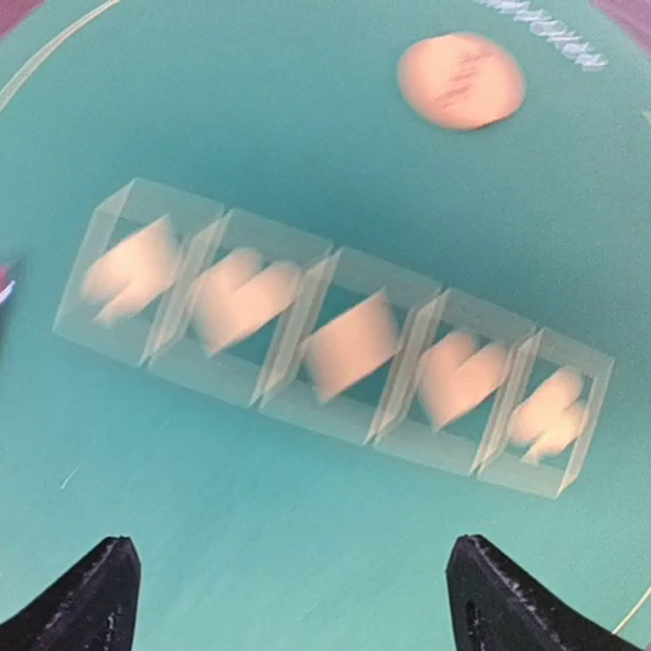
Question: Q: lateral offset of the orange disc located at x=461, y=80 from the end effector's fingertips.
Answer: right 76 mm

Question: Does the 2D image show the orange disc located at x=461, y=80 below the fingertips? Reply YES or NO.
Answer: NO

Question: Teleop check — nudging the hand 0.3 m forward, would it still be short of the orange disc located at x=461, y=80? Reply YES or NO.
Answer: NO

